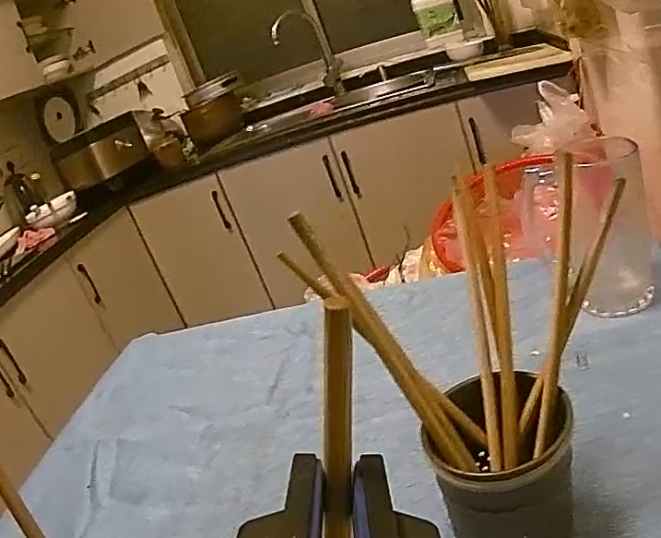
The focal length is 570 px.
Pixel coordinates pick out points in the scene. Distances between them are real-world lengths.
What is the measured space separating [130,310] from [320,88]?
3.364 ft

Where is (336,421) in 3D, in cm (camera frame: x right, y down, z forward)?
(0.1, 3.0, 10.8)

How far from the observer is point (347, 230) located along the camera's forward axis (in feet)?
5.466

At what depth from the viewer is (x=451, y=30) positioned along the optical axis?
6.070 feet

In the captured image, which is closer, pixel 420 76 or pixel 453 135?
pixel 453 135

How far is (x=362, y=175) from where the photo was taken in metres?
1.575

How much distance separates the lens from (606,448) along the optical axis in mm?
342

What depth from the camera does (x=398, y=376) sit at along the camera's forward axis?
281 millimetres

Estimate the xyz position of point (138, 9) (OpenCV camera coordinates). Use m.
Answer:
(-0.749, -1.038, 1.980)

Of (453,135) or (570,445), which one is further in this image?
(453,135)

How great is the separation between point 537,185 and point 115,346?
1.396 metres

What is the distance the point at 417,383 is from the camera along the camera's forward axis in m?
0.285

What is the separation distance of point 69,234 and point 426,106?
1048mm

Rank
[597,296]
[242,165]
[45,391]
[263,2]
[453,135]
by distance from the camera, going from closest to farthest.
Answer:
1. [597,296]
2. [45,391]
3. [453,135]
4. [242,165]
5. [263,2]

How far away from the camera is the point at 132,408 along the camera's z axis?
602mm

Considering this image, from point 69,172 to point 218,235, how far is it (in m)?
0.565

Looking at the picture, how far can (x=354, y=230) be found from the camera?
1661 millimetres

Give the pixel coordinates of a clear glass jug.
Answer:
(616, 233)
